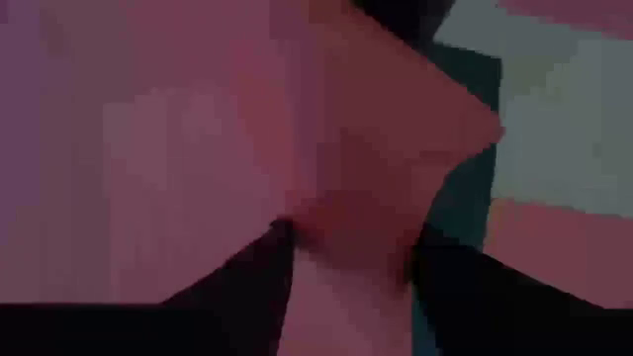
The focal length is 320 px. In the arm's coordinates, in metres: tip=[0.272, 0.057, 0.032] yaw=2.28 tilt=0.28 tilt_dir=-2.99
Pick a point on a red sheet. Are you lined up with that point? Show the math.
Red sheet: at (356, 232)
Going straight down, the gripper lands at: (348, 236)
Offset right in the picture ~ 0.003 m
Offset up in the picture ~ 0.002 m
Picture right, in the arm's axes = (cos(yaw), sin(yaw)) = (cos(2.28), sin(2.28)) = (-0.651, 0.759)
Picture up, in the arm's axes = (-sin(yaw), cos(yaw)) = (-0.759, -0.651)
Move = offset right * picture right + offset up * picture up = 0.003 * (-0.651, 0.759) + 0.002 * (-0.759, -0.651) = (-0.003, 0.001) m
Target = tip + move = (0.272, 0.057) + (-0.003, 0.001) = (0.269, 0.058) m
Distance to move = sqrt((-0.003)**2 + 0.001**2) = 0.003 m
Lined up (within 0.02 m)? 0.003 < 0.02, so yes
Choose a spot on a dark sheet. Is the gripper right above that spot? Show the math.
Dark sheet: at (465, 202)
Going straight down, the gripper lands at: (348, 236)
Offset right in the picture ~ 0.045 m
Offset up in the picture ~ 0.010 m
Picture right, in the arm's axes = (cos(yaw), sin(yaw)) = (cos(2.28), sin(2.28)) = (-0.651, 0.759)
Picture up, in the arm's axes = (-sin(yaw), cos(yaw)) = (-0.759, -0.651)
Move = offset right * picture right + offset up * picture up = 0.045 * (-0.651, 0.759) + 0.010 * (-0.759, -0.651) = (-0.037, 0.028) m
Target = tip + move = (0.272, 0.057) + (-0.037, 0.028) = (0.235, 0.085) m
Distance to move = sqrt((-0.037)**2 + 0.028**2) = 0.046 m
Lined up (within 0.02 m)? 0.046 >= 0.02, so no
